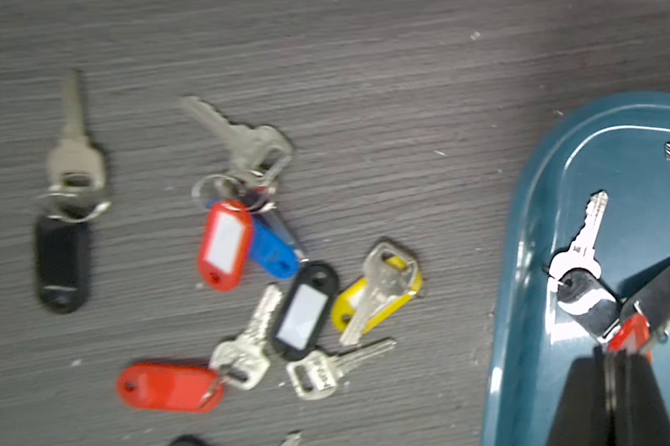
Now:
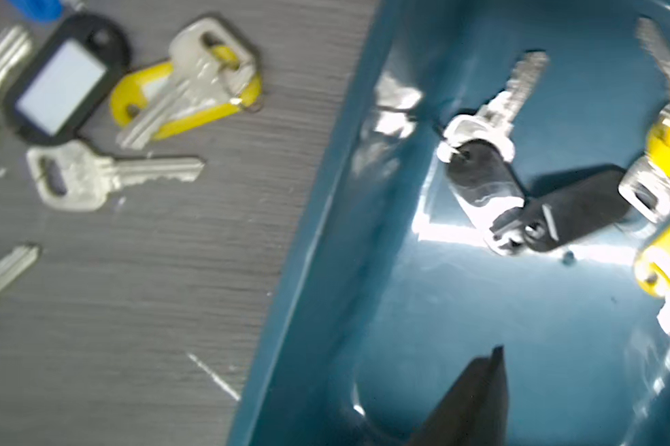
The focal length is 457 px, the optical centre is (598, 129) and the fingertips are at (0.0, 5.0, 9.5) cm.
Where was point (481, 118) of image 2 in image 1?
[572, 252]
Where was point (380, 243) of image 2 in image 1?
[525, 365]
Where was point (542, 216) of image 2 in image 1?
[635, 311]
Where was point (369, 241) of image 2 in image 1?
[519, 365]
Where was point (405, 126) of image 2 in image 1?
[526, 276]
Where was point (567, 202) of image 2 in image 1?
[650, 295]
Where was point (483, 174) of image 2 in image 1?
[583, 292]
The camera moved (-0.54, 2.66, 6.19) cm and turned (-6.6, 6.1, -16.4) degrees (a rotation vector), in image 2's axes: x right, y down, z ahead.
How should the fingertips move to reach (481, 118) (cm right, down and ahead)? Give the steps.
Same point in image 1: (572, 252)
Lens distortion: small, but non-square pixels can throw off triangulation
Depth ≈ 17.2 cm
Right of the camera = (x − centre x) × depth / focal length = (481 − 598) × 17.2 / 457 = -4.4 cm
Down from the camera = (y − centre y) × depth / focal length = (118 − 129) × 17.2 / 457 = -0.4 cm
Offset = (right, down, depth) − fingertips = (-4.4, -0.4, 17.2) − (0.0, 5.0, 9.5) = (-4.4, -5.4, 7.7) cm
Would closing now pinch that exact spot? no
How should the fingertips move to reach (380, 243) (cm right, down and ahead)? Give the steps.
Same point in image 1: (525, 365)
Lens distortion: small, but non-square pixels can throw off triangulation
Depth ≈ 17.1 cm
Right of the camera ≈ -8.2 cm
Down from the camera ≈ 4.0 cm
Offset = (right, down, depth) − fingertips = (-8.2, 4.0, 17.1) − (0.0, 5.0, 9.5) = (-8.2, -1.0, 7.6) cm
Would closing now pinch that exact spot? no
